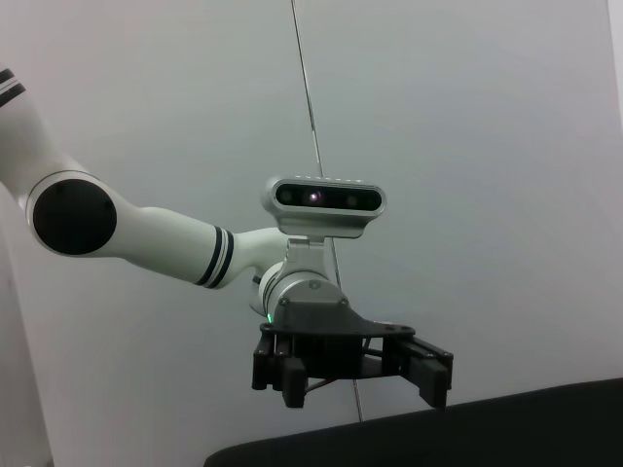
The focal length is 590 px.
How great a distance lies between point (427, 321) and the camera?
0.760 metres

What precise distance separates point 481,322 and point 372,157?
0.841 ft

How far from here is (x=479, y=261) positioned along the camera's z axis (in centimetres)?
75.8

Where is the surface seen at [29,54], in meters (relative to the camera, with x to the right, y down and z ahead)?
(-0.341, -0.213, 0.703)

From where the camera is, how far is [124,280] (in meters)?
0.727

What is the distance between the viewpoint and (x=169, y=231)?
1.606ft

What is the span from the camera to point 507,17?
0.735m

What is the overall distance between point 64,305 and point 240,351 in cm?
22.1

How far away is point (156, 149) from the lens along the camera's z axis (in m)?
0.718

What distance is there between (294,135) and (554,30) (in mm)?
349

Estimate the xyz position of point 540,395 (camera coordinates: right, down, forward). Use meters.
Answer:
(0.277, 0.200, 0.740)

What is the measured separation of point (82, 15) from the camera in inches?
27.64

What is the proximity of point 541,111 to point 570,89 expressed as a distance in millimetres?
46

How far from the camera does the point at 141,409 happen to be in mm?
742

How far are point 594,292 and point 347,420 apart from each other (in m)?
0.361

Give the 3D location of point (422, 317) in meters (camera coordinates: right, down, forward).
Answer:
(0.135, 0.106, 0.759)

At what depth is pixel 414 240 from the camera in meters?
0.750

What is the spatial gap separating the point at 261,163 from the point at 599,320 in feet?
1.583
